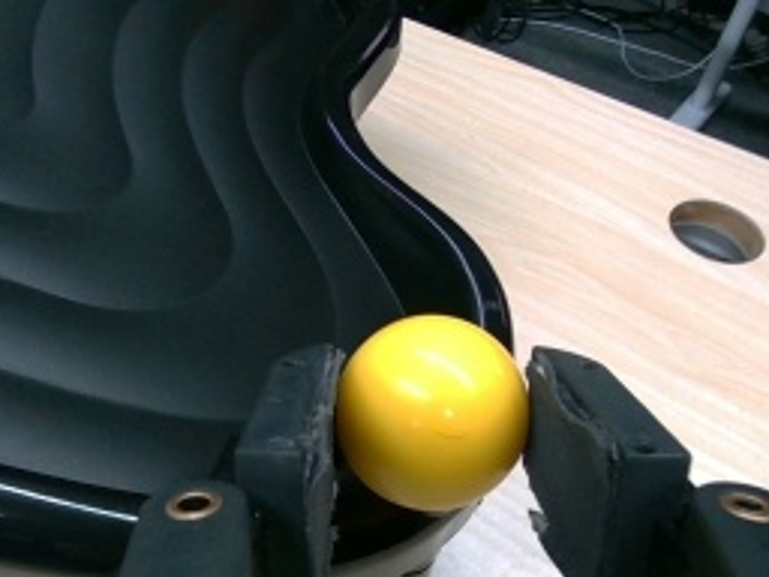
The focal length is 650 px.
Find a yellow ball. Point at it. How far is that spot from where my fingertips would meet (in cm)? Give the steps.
Where the fingertips would meet: at (428, 410), depth: about 11.2 cm
Yellow ball: at (434, 410), depth: about 9.2 cm
Ahead = object depth - fingertip depth = 9.2 - 11.2 = -2.0 cm
Right of the fingertips: about -0.1 cm
Down from the fingertips: about -0.2 cm
Distance = sqrt(ahead^2 + right^2 + down^2) = sqrt((-2.0)^2 + (-0.1)^2 + (-0.2)^2) = 2.0 cm
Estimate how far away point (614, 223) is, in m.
0.344
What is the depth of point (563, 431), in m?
0.089
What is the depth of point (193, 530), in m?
0.066
